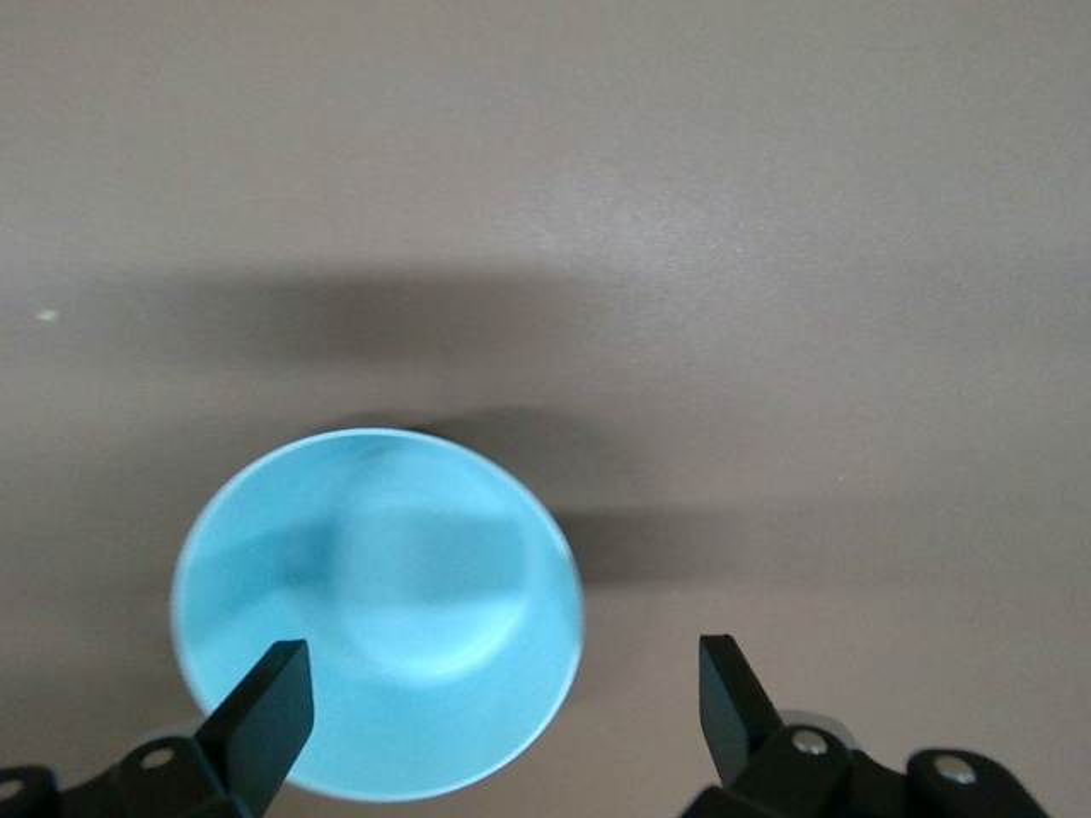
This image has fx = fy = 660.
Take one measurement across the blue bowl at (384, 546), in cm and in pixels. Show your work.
Actual span ≈ 12.1 cm
Edges: (225, 485), (534, 737)
Apparent span = √((534 - 225)² + (737 - 485)²) = 399 px
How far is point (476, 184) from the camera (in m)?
0.216
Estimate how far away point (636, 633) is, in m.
0.246
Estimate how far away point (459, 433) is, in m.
0.232
